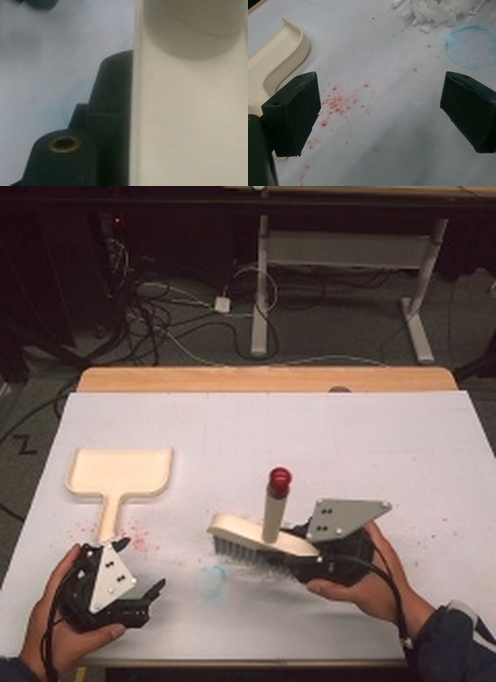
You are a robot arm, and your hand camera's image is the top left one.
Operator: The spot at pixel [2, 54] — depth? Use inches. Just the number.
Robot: 10.0
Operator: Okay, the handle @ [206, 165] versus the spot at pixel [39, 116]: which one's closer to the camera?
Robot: handle @ [206, 165]
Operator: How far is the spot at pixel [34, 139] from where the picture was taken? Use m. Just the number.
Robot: 0.215
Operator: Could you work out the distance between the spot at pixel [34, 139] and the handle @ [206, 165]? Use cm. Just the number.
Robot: 15.5
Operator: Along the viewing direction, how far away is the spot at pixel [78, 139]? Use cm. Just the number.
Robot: 7.6
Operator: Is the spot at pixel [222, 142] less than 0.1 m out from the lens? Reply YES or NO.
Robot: YES
